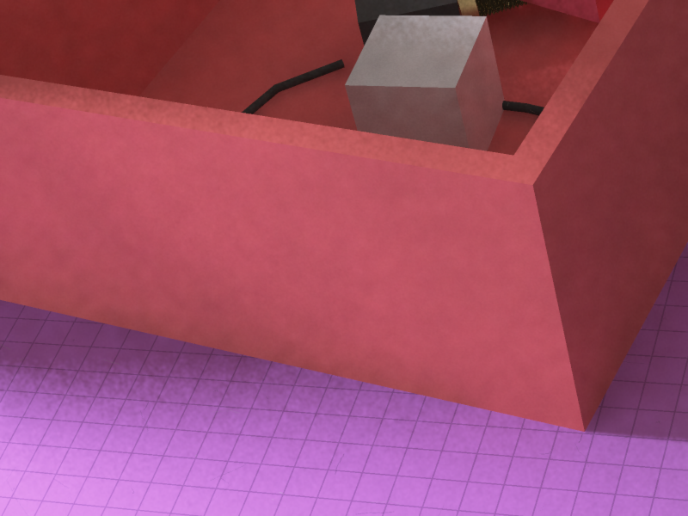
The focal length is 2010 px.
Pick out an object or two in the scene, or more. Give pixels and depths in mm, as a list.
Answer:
- block [428, 81]: 829 mm

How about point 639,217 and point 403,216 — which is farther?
point 639,217

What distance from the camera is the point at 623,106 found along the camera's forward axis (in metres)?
0.717

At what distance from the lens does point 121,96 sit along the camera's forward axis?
74.9 centimetres

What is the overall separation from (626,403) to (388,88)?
176mm

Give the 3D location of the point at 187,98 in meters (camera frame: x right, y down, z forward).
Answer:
(-0.073, -0.075, 0.944)

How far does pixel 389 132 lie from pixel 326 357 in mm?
118

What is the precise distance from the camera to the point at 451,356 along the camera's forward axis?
74.4 centimetres

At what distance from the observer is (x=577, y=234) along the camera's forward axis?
2.294 ft

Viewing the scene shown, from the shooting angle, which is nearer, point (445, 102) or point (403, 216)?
point (403, 216)

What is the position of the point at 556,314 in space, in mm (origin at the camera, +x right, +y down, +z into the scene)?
(74, 20, 698)

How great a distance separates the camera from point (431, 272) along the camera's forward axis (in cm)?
71.5

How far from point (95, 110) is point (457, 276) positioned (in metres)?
0.150

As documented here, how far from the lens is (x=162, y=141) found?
737mm

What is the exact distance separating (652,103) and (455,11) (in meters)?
0.175

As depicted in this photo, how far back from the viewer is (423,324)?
29.07 inches

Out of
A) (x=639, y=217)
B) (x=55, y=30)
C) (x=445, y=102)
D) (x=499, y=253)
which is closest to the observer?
(x=499, y=253)

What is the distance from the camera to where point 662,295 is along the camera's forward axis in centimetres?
78.0
